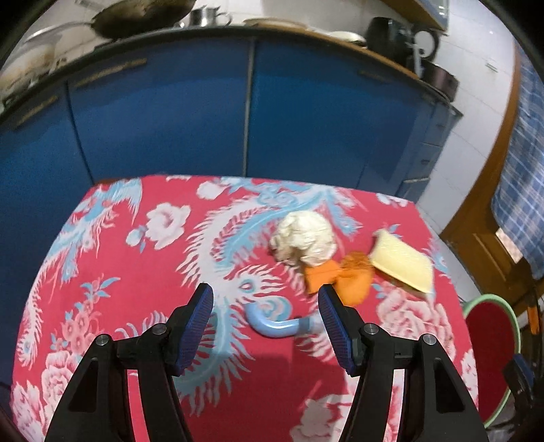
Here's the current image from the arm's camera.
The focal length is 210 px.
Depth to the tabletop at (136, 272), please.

about 18.3cm

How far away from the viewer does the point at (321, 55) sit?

about 34.8cm

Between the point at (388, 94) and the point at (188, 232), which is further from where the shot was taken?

the point at (388, 94)

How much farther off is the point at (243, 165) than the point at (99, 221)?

about 29.3cm

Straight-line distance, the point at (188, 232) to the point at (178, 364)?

about 17.8cm

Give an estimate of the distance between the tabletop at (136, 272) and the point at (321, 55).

about 54.8cm

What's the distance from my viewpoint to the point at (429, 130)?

about 69.1cm

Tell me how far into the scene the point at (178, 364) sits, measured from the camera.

about 6.1cm

